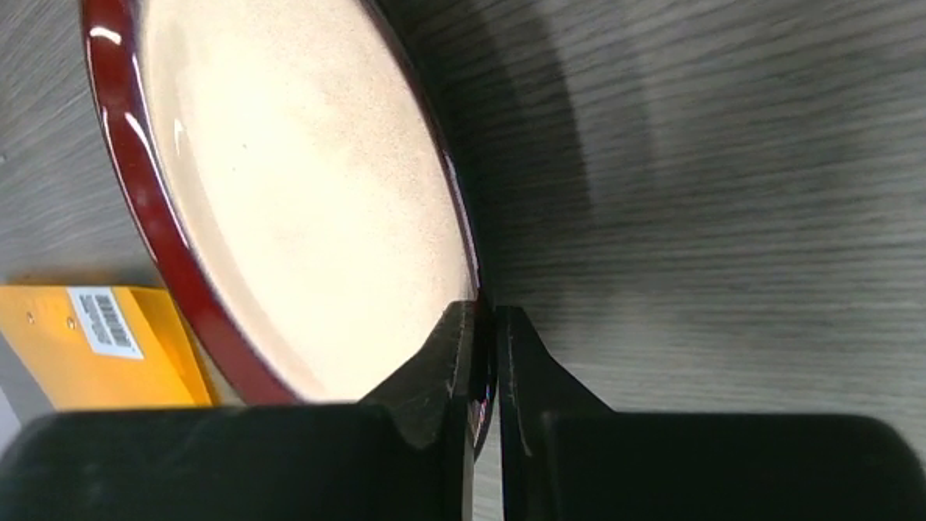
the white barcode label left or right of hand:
left
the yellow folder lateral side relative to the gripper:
left
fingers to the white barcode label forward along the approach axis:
9.9 cm
